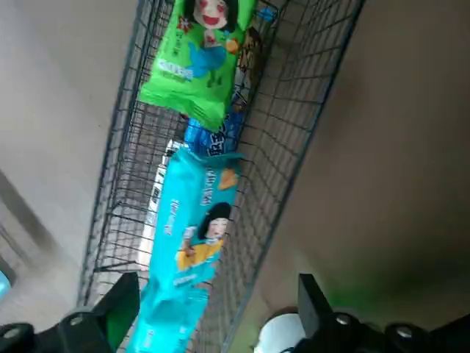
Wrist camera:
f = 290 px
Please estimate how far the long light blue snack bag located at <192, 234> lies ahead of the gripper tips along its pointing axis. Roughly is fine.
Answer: 3 cm.
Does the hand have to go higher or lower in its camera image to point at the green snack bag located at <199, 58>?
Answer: Up.
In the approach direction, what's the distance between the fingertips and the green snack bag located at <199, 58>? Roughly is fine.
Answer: 2 cm.
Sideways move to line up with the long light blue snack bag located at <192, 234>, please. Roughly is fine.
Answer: 2 cm left.
